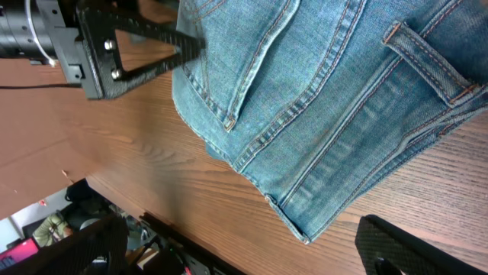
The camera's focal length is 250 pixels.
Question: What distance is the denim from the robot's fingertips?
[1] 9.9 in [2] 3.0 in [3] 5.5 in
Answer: 3

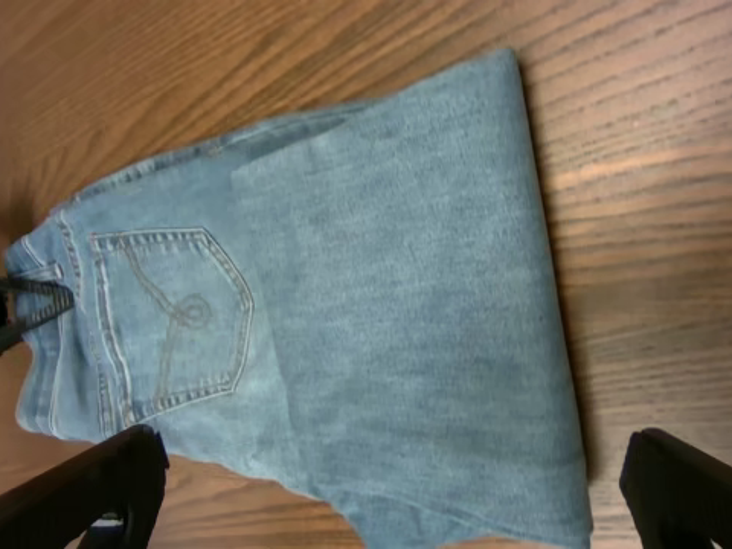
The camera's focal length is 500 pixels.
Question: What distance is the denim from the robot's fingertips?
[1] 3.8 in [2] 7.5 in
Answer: 2

